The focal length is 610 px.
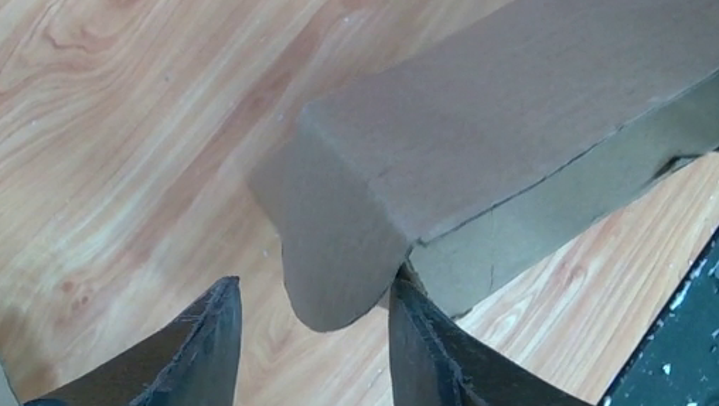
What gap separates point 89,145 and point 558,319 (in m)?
0.283

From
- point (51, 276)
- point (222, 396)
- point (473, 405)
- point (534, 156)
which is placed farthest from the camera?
point (51, 276)

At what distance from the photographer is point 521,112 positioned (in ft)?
0.538

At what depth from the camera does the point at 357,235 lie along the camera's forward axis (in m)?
0.160

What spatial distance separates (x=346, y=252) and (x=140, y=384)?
0.090m

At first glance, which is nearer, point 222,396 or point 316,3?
point 222,396

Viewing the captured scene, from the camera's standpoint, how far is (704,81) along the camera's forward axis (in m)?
0.165

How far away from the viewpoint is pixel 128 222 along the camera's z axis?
0.319 metres

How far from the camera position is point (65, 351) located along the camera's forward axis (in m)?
0.306

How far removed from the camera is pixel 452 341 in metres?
0.106

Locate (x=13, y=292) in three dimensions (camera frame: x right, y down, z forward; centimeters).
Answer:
(-18.0, 4.6, 30.3)

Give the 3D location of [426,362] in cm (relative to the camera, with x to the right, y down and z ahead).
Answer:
(1.1, 2.6, 10.1)

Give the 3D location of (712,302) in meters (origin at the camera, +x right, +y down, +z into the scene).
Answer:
(0.216, 0.061, 0.386)

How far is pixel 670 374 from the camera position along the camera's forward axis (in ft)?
1.234

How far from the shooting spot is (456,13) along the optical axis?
368 millimetres

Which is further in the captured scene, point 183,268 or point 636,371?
point 636,371

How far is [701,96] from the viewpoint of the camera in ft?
0.556

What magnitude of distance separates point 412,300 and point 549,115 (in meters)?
0.066

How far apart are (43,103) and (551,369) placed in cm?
32.1

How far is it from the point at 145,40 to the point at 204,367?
0.899ft

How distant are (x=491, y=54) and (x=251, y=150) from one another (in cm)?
18.2

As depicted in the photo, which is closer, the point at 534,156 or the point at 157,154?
the point at 534,156

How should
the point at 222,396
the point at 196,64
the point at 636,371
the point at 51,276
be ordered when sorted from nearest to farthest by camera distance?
1. the point at 222,396
2. the point at 51,276
3. the point at 196,64
4. the point at 636,371
